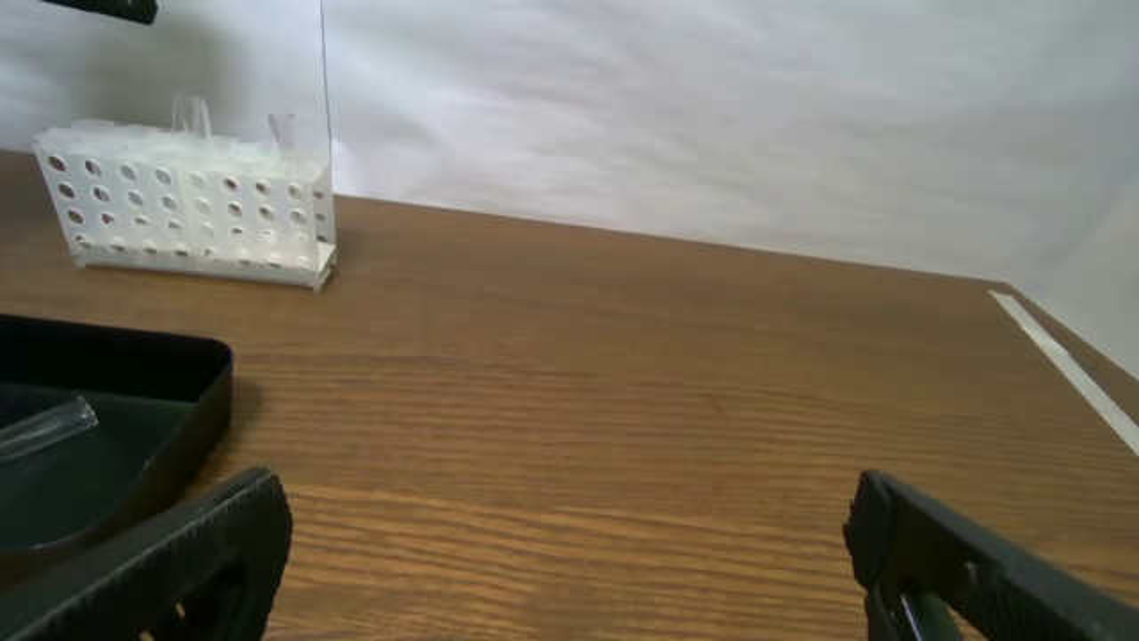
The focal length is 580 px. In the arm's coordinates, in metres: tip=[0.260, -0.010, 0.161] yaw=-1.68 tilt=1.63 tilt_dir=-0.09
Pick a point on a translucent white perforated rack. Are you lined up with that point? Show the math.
Translucent white perforated rack: at (180, 202)
Where the gripper would land, going straight down: below the image
Error right in the image ≈ -0.288 m
Error up in the image ≈ 0.307 m
Image right, in the arm's axes = (cos(yaw), sin(yaw)) = (cos(-1.68), sin(-1.68)) = (-0.109, -0.994)
Image up, in the arm's axes = (-sin(yaw), cos(yaw)) = (0.994, -0.109)
Move = error right × image right + error up × image up = -0.288 × (-0.109, -0.994) + 0.307 × (0.994, -0.109) = (0.337, 0.253) m
Goal = tip + move = (0.260, -0.010) + (0.337, 0.253) = (0.597, 0.243) m
Distance to move = √(0.337² + 0.253²) = 0.421 m
Lined up (within 0.02 m)? 0.421 ≥ 0.02, so no
